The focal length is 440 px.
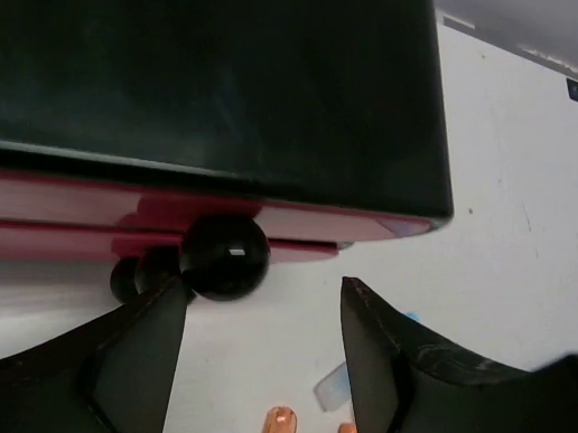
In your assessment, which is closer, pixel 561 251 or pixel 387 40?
pixel 387 40

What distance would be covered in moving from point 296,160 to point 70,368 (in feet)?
0.28

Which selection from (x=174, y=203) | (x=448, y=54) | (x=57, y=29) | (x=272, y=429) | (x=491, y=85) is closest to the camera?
(x=57, y=29)

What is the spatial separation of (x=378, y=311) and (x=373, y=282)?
283 millimetres

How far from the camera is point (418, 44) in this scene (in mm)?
173

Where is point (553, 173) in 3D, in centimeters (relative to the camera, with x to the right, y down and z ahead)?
(35.4, -5.7, 59.6)

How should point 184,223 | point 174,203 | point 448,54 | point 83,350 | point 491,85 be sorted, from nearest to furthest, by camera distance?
point 83,350, point 174,203, point 184,223, point 448,54, point 491,85

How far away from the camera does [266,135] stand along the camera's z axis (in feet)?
0.42

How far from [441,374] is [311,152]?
8.3 cm

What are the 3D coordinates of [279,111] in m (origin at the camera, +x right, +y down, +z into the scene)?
(-0.003, -0.031, 0.132)

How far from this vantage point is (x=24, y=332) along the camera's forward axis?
237 mm

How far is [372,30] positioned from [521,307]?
1.450ft

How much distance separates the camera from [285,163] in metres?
0.13

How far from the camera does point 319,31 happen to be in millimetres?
146

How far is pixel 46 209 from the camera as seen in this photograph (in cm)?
12.8

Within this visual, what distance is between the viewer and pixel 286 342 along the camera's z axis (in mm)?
326

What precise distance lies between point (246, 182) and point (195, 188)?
15 mm

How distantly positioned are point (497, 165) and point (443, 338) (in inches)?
19.34

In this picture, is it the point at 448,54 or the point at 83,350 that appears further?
the point at 448,54

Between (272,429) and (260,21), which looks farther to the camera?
(272,429)

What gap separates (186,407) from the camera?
0.911ft

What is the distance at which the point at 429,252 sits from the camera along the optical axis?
16.97 inches

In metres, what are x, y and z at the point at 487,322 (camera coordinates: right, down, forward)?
(0.208, 0.112, 0.459)
